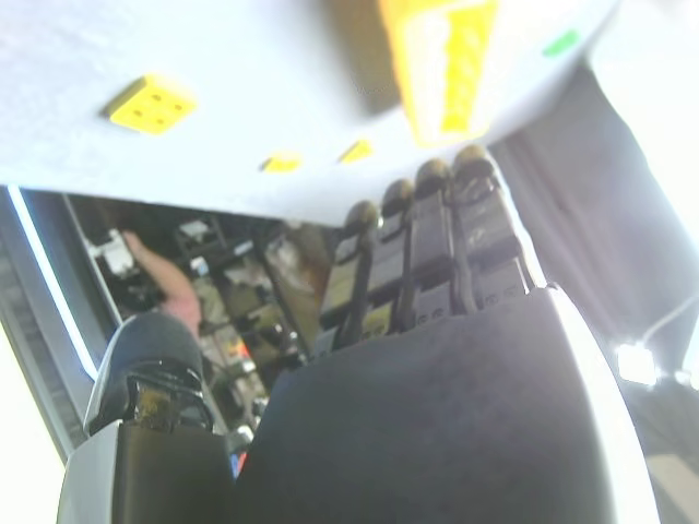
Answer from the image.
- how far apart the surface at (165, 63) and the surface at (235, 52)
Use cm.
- Around 4.6 centimeters.
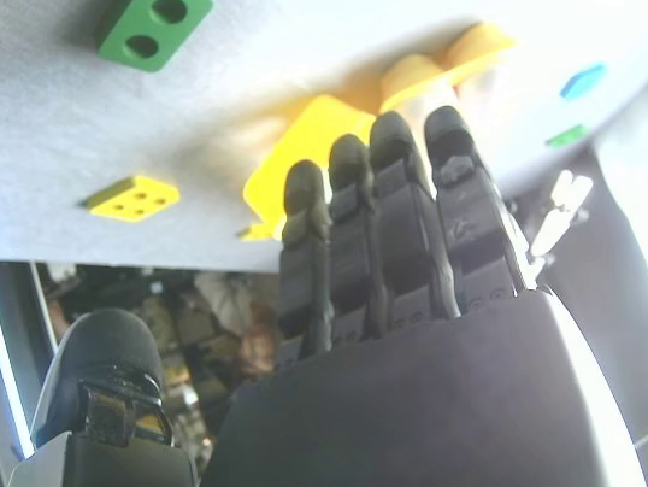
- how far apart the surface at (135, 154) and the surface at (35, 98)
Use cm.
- Around 6.6 centimeters.
